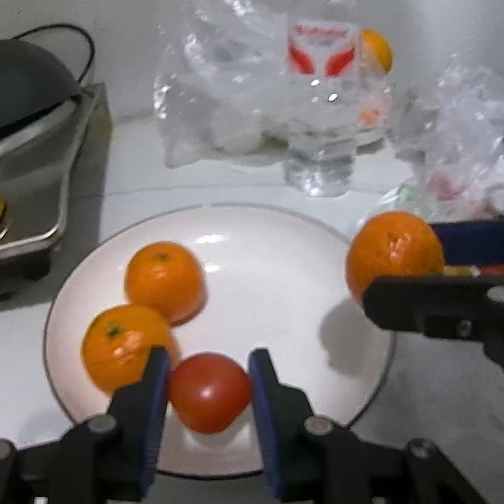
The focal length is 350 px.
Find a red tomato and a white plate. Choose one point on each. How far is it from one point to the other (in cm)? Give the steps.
Red tomato: at (208, 392), depth ≈ 10.2 cm
White plate: at (268, 246), depth ≈ 22.1 cm
Offset across the image ≈ 6.6 cm
Depth offset = 22.1 − 10.2 = 11.9 cm
Total distance = √(offset across the image² + depth offset²) = √(6.6² + 11.9²) = 13.6 cm
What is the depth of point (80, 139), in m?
0.254
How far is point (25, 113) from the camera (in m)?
0.285
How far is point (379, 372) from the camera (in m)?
0.129
